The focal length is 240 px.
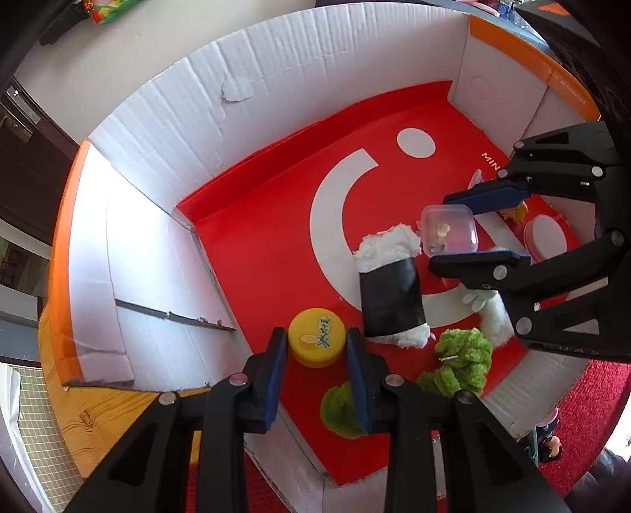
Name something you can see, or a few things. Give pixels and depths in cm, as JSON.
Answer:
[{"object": "rice-ball plush", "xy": [390, 291], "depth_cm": 12.3}, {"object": "yellow round lid", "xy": [317, 342], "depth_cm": 11.5}, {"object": "cardboard box", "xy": [165, 130], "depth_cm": 10.6}]

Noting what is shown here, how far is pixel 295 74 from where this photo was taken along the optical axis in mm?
118

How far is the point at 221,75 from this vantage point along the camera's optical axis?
98 mm

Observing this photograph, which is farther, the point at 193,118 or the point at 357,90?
the point at 357,90

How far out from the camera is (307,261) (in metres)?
0.15

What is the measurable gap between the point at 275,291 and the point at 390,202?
97mm

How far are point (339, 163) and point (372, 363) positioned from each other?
14.5 centimetres

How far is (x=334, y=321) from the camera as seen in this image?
0.390 ft

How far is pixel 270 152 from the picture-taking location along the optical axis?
160 millimetres

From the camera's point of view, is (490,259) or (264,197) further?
(264,197)

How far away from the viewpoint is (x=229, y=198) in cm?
17.2

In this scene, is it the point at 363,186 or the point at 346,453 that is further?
the point at 363,186

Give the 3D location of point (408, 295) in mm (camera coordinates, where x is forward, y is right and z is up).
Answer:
(120, 49, -13)

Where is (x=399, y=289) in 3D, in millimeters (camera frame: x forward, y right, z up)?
(122, 44, -9)

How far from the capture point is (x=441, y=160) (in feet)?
0.53

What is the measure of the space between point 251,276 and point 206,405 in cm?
10.3

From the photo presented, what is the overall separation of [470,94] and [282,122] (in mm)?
183

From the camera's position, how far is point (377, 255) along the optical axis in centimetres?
13.0
